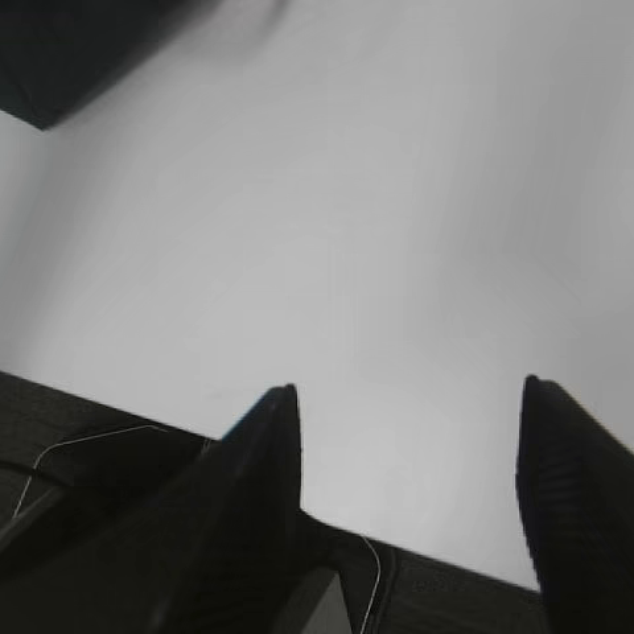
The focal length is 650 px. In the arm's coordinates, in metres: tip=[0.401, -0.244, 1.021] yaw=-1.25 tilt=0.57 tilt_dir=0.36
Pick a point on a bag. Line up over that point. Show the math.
Bag: at (56, 54)
Where the gripper would land: (411, 400)
Offset right in the picture ≈ -0.191 m
Offset up in the picture ≈ 0.188 m
Picture right, in the arm's axes = (cos(yaw), sin(yaw)) = (cos(-1.25), sin(-1.25)) = (0.315, -0.949)
Picture up, in the arm's axes = (-sin(yaw), cos(yaw)) = (0.949, 0.315)
Move = offset right × picture right + offset up × picture up = -0.191 × (0.315, -0.949) + 0.188 × (0.949, 0.315) = (0.118, 0.240) m
New position = tip + move = (0.401, -0.244) + (0.118, 0.240) = (0.519, -0.004) m
Distance to move = √(0.118² + 0.240²) = 0.267 m
Lined up already (within 0.02 m)? 0.267 ≥ 0.02, so no
